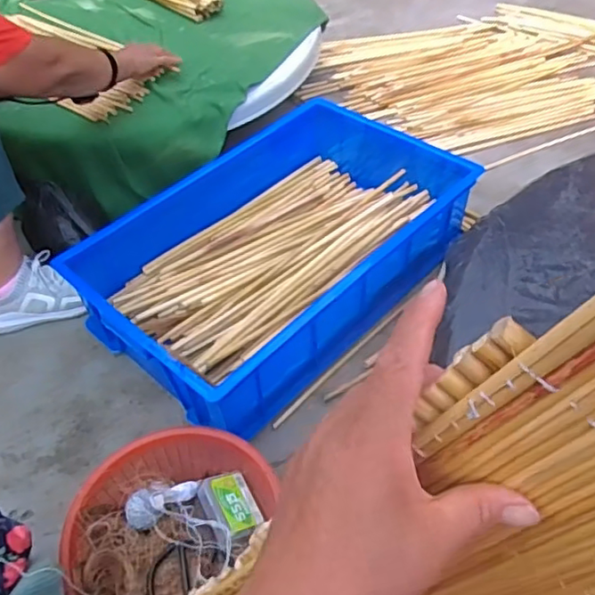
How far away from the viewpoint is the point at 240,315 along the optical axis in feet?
3.388

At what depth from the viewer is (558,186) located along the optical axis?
916mm

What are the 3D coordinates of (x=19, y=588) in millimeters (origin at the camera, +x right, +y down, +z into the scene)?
(-274, 286, 585)

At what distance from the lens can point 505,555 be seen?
0.282 m

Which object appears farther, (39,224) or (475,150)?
(475,150)

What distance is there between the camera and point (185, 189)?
3.943 ft

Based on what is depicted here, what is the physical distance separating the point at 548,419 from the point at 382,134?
3.535ft

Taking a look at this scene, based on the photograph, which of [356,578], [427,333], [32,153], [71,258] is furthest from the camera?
[32,153]

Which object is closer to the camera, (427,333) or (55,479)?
(427,333)

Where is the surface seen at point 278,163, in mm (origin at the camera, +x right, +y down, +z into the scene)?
(-43, -298, 1326)

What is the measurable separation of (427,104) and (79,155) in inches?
35.63

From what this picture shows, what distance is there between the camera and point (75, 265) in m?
1.023

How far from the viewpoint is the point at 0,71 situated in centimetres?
90.4

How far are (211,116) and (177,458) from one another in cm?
69.4

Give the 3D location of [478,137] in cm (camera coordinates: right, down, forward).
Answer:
(45.0, -39.7, 148.8)

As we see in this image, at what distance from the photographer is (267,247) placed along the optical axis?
1.165 metres

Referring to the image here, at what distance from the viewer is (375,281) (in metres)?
1.004

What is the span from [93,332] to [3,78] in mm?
437

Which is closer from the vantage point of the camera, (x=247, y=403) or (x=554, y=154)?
(x=247, y=403)

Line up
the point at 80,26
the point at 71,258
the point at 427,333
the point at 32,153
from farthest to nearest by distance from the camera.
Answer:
the point at 80,26 > the point at 32,153 > the point at 71,258 > the point at 427,333

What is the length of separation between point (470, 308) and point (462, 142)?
0.831 m

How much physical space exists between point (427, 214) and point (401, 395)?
0.892 metres

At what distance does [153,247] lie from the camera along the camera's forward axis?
3.805ft
